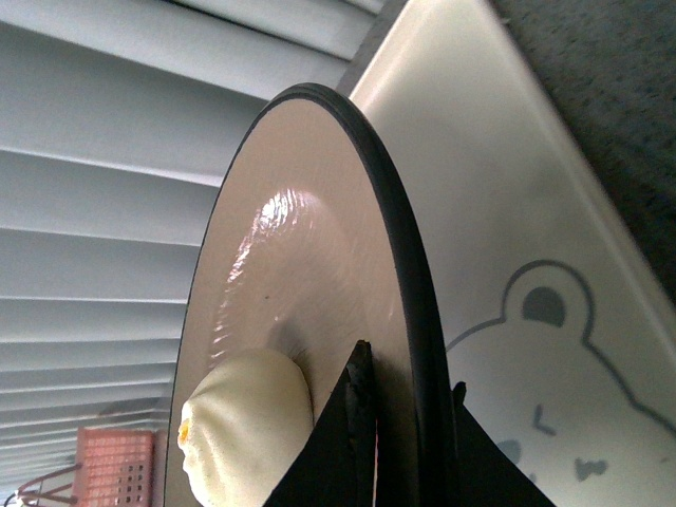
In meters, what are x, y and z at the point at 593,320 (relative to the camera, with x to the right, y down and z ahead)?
(0.073, 0.018, 0.120)

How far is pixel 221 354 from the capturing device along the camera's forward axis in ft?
0.738

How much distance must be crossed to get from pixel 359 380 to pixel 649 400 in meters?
0.079

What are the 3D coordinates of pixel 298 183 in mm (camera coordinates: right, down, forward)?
(-14, -27, 153)

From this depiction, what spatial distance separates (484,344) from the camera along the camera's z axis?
15.6 cm

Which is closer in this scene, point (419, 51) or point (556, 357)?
point (556, 357)

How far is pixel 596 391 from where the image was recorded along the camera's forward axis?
11.7 cm

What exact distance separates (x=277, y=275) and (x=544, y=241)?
105mm

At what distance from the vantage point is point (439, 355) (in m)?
0.068

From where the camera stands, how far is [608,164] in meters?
0.127

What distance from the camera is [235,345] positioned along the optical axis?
21.7 cm

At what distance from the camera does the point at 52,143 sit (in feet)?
0.961

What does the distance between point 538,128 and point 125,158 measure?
282 mm

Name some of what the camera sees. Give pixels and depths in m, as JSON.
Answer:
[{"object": "bun", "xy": [241, 433], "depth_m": 0.127}, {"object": "tray", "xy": [507, 211], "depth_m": 0.156}]

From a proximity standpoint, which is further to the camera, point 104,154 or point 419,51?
point 104,154

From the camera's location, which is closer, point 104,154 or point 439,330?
point 439,330

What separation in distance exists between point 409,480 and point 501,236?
4.36 inches

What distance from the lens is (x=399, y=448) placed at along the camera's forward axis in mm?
73
